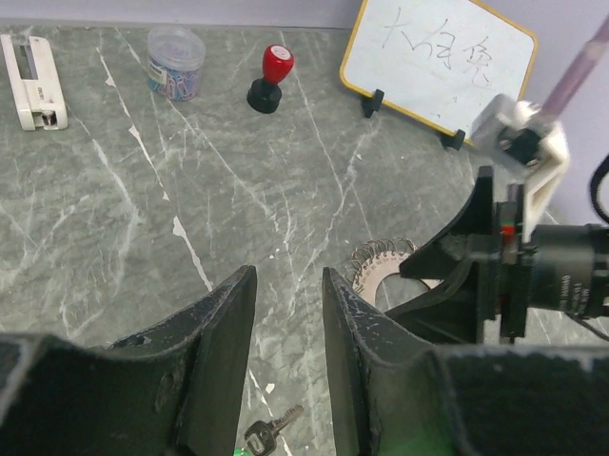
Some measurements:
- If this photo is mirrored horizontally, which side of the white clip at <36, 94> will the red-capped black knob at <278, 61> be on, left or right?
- left
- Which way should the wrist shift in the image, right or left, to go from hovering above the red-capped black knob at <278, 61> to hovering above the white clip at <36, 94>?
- left
